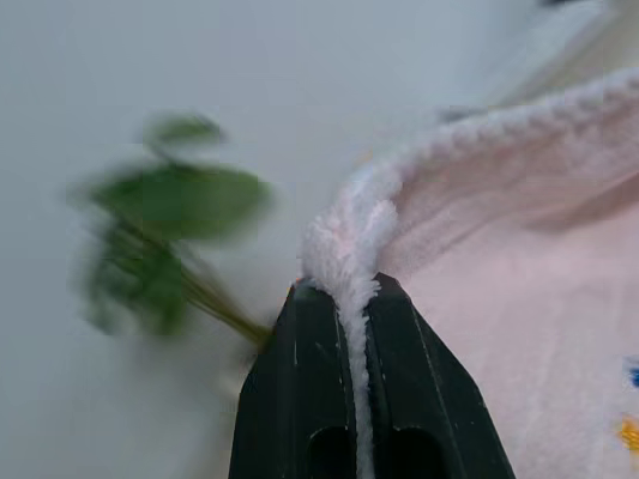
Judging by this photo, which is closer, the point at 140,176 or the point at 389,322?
the point at 389,322

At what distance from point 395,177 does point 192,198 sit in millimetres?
269

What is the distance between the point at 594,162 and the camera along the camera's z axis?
4.56 inches

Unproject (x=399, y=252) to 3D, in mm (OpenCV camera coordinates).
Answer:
(18, 3, 104)

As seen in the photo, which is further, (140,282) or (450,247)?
(140,282)

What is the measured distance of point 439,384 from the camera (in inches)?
2.53

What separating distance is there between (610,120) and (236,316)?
1.109 ft

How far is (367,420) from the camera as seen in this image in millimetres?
66

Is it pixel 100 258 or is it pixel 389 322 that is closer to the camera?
pixel 389 322

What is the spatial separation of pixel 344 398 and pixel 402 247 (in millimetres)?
49

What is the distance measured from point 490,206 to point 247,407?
8.0 cm

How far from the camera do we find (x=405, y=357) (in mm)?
67

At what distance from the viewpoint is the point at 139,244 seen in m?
0.328

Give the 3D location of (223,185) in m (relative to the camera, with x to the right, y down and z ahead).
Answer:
(-0.072, -0.041, 0.354)

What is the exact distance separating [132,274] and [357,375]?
0.294 meters

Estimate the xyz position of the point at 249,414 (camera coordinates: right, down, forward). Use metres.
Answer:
(-0.009, 0.023, 0.062)

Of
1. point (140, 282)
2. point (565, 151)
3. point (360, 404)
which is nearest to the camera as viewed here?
point (360, 404)

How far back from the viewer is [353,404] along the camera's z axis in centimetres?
6.3

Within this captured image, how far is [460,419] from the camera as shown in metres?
0.061

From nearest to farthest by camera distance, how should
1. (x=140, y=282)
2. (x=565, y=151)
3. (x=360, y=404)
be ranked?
1. (x=360, y=404)
2. (x=565, y=151)
3. (x=140, y=282)

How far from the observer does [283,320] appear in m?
0.074

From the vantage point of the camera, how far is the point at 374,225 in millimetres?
89

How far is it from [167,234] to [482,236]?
0.821 feet
